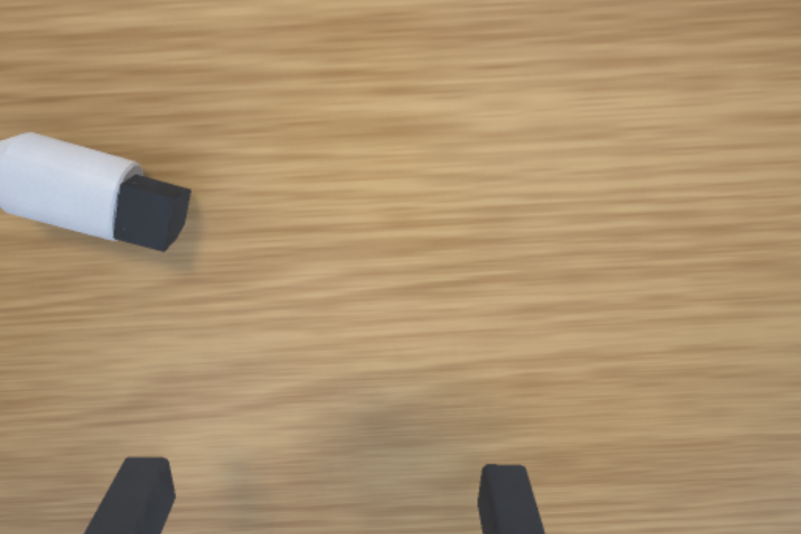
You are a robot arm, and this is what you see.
My fingers vs the plug seen at (84, 190): how far apart, left to right (mm)?
Left 60 mm.
Looking at the gripper, is pixel (500, 452) off to its left or its right?
Right.
Does the end effector need a leftward or rightward shift to align with pixel (381, 122)?
Right.
In the end effector frame, what up/down move lines me up with the plug seen at (84, 190) (mm)?
Up 55 mm.
